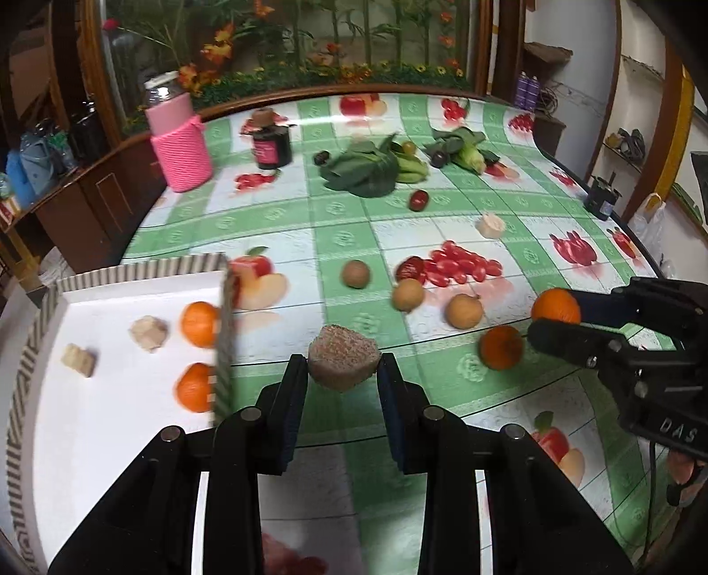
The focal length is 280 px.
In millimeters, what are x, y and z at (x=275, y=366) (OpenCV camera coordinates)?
(-53, 53, 175)

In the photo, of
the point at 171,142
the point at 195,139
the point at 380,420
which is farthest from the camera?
the point at 195,139

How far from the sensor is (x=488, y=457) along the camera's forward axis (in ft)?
0.207

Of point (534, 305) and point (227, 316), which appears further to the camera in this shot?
point (227, 316)

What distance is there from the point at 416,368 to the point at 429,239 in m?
0.135

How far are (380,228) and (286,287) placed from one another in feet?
0.368

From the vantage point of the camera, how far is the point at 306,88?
0.931 metres

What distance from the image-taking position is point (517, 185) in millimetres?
355

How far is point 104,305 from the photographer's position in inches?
7.28

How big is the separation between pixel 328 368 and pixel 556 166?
64.9 cm

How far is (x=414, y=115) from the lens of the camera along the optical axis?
17.98 inches

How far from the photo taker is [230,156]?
413 mm

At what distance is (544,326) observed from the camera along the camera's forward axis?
0.354 ft

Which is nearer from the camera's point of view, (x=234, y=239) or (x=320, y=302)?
(x=320, y=302)

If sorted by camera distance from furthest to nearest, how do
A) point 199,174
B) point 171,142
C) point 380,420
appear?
point 199,174 → point 171,142 → point 380,420

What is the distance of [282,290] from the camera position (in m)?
0.217

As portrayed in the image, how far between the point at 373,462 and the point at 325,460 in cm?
2.8

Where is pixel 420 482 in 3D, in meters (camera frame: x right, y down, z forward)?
(0.039, 0.111, 0.125)

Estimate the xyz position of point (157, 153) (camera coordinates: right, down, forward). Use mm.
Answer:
(-274, -192, 280)

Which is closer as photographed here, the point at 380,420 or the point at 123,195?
the point at 380,420

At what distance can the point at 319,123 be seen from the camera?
1.460ft

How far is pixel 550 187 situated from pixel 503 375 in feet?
1.285

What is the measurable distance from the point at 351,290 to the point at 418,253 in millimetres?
75
